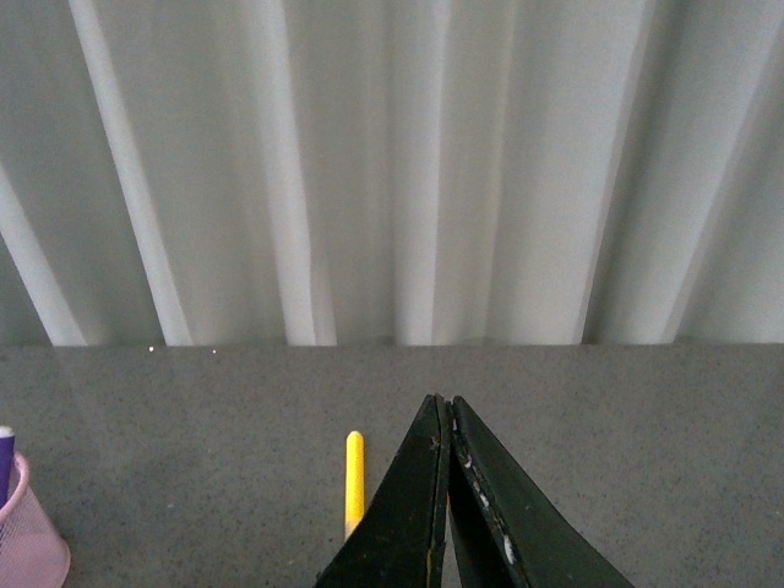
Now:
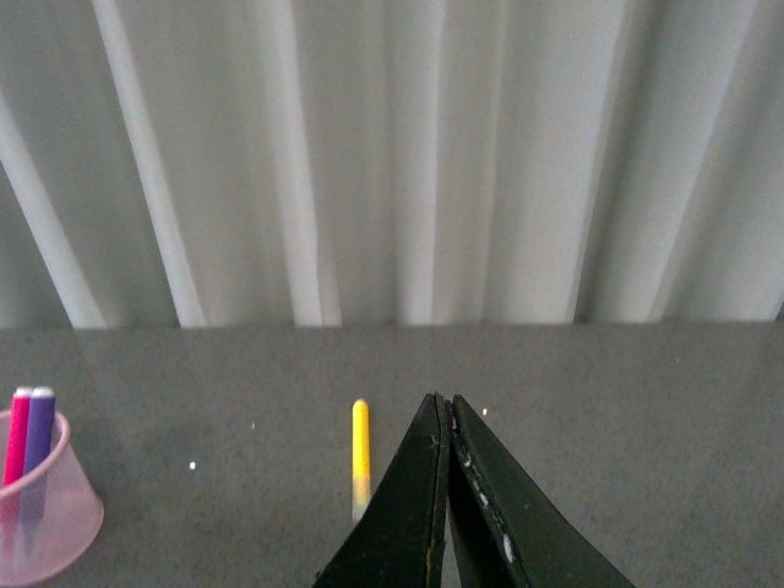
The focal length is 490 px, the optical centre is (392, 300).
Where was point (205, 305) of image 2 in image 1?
[191, 322]
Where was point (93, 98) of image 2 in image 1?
[71, 103]
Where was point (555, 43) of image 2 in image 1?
[567, 49]
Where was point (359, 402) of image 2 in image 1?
[354, 433]
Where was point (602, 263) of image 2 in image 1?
[611, 281]
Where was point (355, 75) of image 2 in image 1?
[353, 81]
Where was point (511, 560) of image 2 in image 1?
on the gripper
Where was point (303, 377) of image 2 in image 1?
[294, 403]
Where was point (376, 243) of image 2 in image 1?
[374, 258]
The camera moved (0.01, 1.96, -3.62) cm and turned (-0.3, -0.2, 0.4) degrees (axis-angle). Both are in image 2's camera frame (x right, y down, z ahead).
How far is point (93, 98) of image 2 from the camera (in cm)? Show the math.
Match in image 1: (71, 103)
Lens distortion: small
With the camera's turn undone = (71, 103) rotated by (0.3, 0.2, -0.4) degrees = (71, 103)
Disparity in x = 71 - 93 = -22 px
Pixels from centre = 71 - 392 = -321 px
Depth = (focal length * move right - pixels from centre * move ahead) / disparity = (490 * 0.01 - (-321) * (-3.62)) / (-22) = (4.9 - 1162.02) / (-22) = -1157.12 / (-22) = 52.6 cm
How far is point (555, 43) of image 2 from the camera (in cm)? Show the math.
Match in image 1: (567, 49)
Lens distortion: small
With the camera's turn undone = (567, 49) rotated by (0.3, 0.2, -0.4) degrees = (568, 44)
Disparity in x = 568 - 555 = 13 px
Pixels from centre = 568 - 392 = 176 px
Depth = (focal length * move right - pixels from centre * move ahead) / disparity = (490 * 0.01 - 176 * (-3.62)) / 13 = (4.9 - (-637.12)) / 13 = 642.02 / 13 = 49.4 cm
